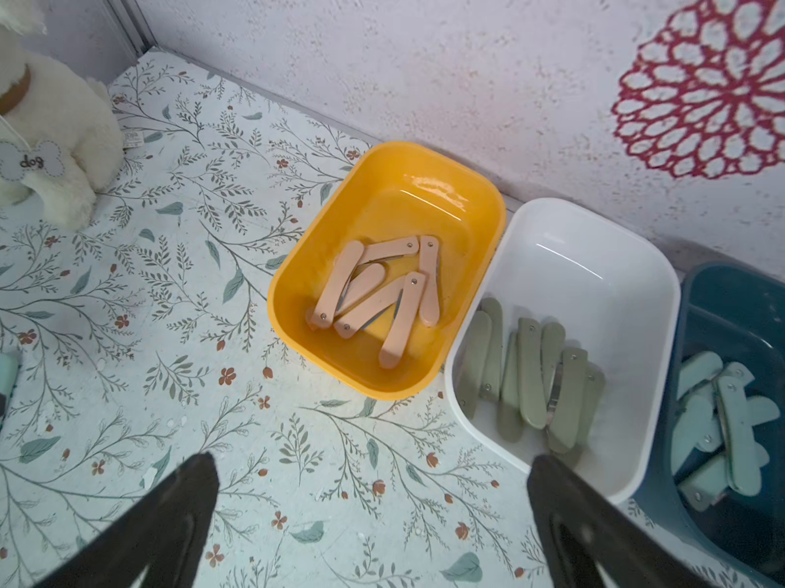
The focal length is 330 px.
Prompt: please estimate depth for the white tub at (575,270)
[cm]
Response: 38.2

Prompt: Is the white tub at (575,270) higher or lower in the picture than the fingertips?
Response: higher

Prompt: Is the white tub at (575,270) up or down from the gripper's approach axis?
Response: down

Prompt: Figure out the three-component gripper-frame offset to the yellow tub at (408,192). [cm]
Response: right by 4.1, up by 0.3 and forward by 35.7

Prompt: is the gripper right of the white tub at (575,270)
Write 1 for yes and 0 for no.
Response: 0

